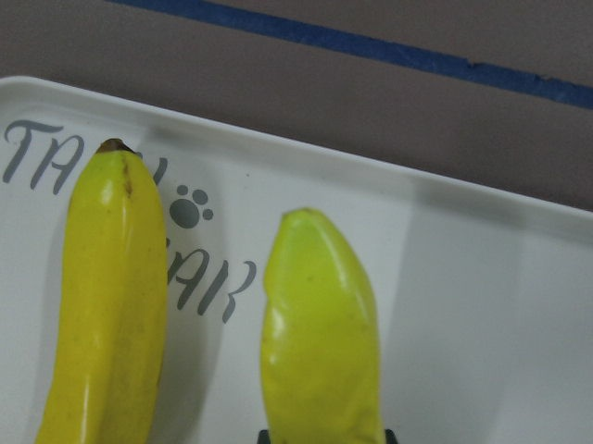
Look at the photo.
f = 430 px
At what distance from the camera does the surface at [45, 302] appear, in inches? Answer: I'd say 7.7 in.
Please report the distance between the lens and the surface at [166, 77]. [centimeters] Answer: Approximately 19.9 cm.
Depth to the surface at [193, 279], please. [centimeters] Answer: Maybe 19.3 cm.
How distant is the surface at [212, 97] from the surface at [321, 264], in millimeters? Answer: About 95 mm.
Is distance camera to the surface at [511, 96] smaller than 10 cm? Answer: no
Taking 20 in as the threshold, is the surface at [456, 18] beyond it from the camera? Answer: no
